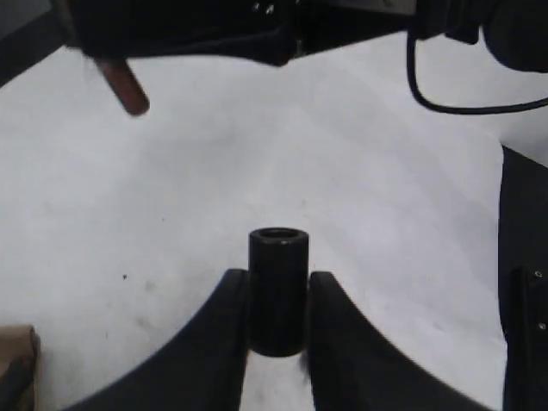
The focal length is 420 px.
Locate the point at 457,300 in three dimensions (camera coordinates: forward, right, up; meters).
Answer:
(0.450, 0.190, -0.098)

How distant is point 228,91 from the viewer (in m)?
0.502

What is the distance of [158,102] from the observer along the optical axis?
460mm

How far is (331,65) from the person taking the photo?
0.590m

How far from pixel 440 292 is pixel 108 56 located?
412 mm

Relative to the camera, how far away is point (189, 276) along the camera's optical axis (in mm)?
375

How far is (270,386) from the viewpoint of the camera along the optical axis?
0.349 m

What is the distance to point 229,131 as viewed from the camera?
47.1 centimetres

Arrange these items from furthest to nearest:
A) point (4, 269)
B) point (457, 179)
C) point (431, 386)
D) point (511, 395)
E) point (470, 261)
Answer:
point (457, 179), point (470, 261), point (511, 395), point (4, 269), point (431, 386)

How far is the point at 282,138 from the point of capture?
0.491 m

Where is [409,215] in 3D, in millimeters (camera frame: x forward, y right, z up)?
(492, 156, -12)

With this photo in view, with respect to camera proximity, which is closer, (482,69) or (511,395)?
(511,395)

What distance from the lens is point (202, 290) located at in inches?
14.64

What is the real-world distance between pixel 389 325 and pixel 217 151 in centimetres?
24.5

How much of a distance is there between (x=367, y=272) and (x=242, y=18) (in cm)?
34.0

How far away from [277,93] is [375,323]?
0.293 meters

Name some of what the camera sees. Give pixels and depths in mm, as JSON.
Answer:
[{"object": "black sleeve", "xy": [278, 274], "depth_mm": 112}]

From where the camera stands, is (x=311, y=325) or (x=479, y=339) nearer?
(x=311, y=325)
